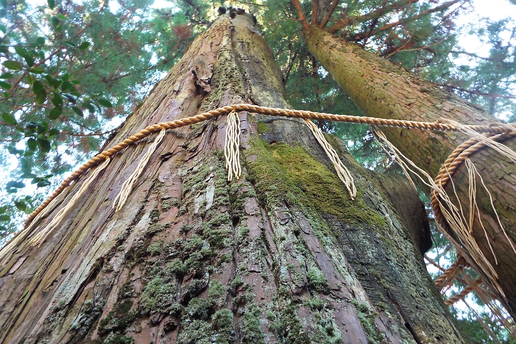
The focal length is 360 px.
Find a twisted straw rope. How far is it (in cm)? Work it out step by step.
Position in the image: (462, 293)
Edge pixels: (446, 304), (481, 279)
Size in pixels = √((481 − 446)² + (304 − 279)²) = 43 px
Physical size ≈ 17.9 cm
Distance = focal length × physical size / size in pixels = 360 × 17.9 / 43 = 149.9 cm
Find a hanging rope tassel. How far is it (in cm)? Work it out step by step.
Position in the image: (450, 213)
Edge pixels: (371, 127), (503, 294)
Size in pixels = √((503 − 371)² + (294 − 127)²) = 213 px
Physical size ≈ 72.6 cm
Distance = focal length × physical size / size in pixels = 360 × 72.6 / 213 = 122.7 cm
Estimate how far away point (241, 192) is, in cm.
91.0
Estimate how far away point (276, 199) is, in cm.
87.4
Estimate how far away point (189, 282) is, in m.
0.74
